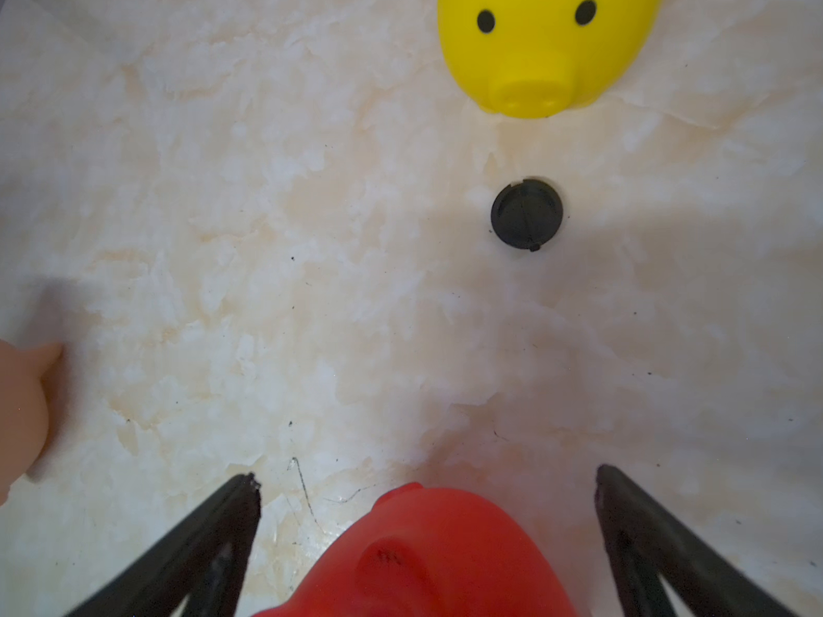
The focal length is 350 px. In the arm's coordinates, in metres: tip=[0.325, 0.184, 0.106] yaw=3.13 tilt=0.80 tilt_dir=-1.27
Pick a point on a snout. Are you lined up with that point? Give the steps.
Snout: pixel (533, 86)
Where the gripper would land if it went straight down: (482, 450)
Offset right in the image ≈ 0.038 m
Offset up in the image ≈ 0.142 m
Image right, in the arm's axes = (cos(yaw), sin(yaw)) = (cos(3.13), sin(3.13)) = (-1.000, 0.012)
Image up, in the arm's axes = (-sin(yaw), cos(yaw)) = (-0.012, -1.000)
Move = offset right × image right + offset up × image up = 0.038 × (-1.000, 0.012) + 0.142 × (-0.012, -1.000) = (-0.040, -0.142) m
New position = tip + move = (0.325, 0.184) + (-0.040, -0.142) = (0.285, 0.042) m
Distance to move = √((-0.040)² + (-0.142)²) = 0.148 m
Lined up (within 0.02 m)? 0.148 ≥ 0.02, so no
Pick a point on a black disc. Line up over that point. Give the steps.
Black disc: pixel (526, 214)
Where the gripper would land if it went straight down: (482, 450)
Offset right in the image ≈ 0.031 m
Offset up in the image ≈ 0.113 m
Image right, in the arm's axes = (cos(yaw), sin(yaw)) = (cos(3.13), sin(3.13)) = (-1.000, 0.012)
Image up, in the arm's axes = (-sin(yaw), cos(yaw)) = (-0.012, -1.000)
Move = offset right × image right + offset up × image up = 0.031 × (-1.000, 0.012) + 0.113 × (-0.012, -1.000) = (-0.032, -0.113) m
New position = tip + move = (0.325, 0.184) + (-0.032, -0.113) = (0.293, 0.071) m
Distance to move = √((-0.032)² + (-0.113)²) = 0.117 m
Lined up already (within 0.02 m)? 0.117 ≥ 0.02, so no
